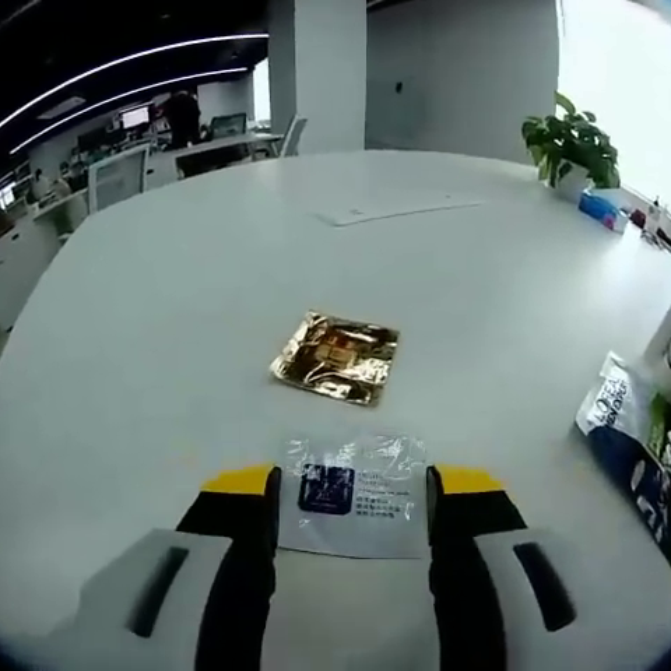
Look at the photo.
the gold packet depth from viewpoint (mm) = 175
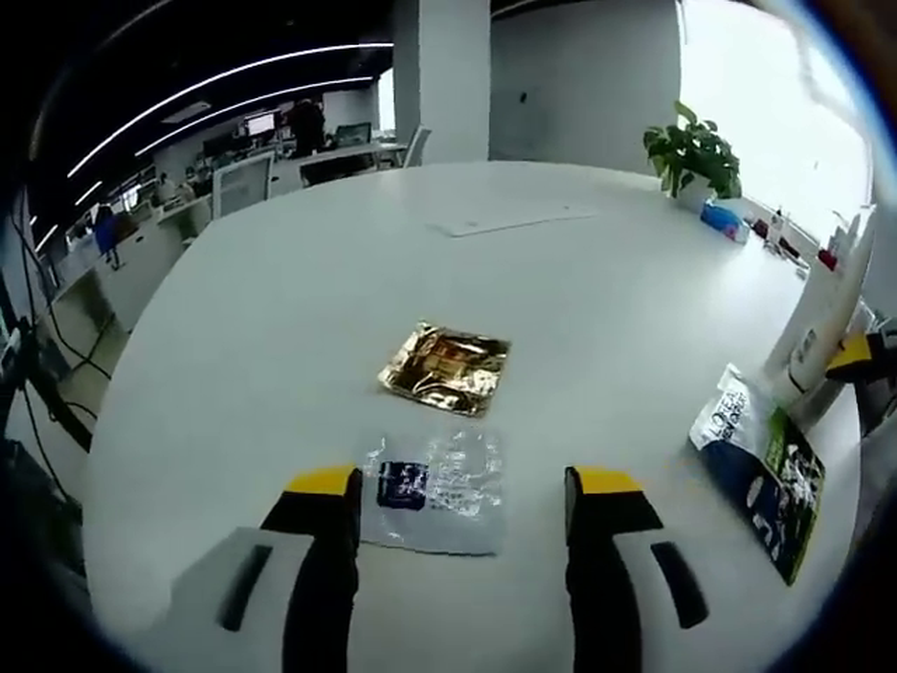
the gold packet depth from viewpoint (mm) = 173
